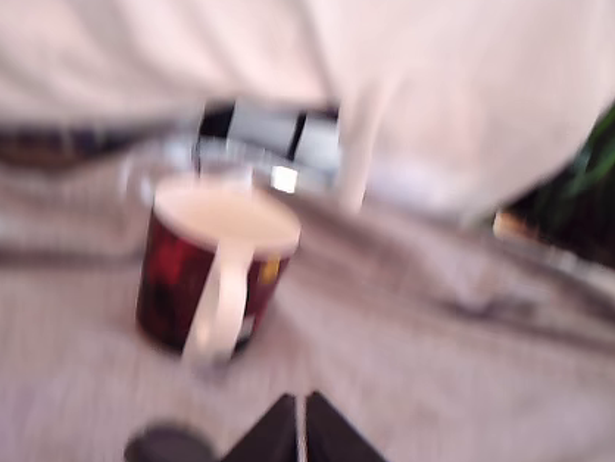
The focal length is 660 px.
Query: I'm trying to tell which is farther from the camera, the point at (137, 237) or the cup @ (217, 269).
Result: The point at (137, 237).
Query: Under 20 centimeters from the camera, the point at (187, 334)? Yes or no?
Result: No.
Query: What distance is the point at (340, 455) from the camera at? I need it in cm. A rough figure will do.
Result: 10 centimeters.
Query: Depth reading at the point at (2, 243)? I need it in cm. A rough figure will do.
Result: 38 centimeters.
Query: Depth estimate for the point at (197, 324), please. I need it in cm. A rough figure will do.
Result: 34 centimeters.
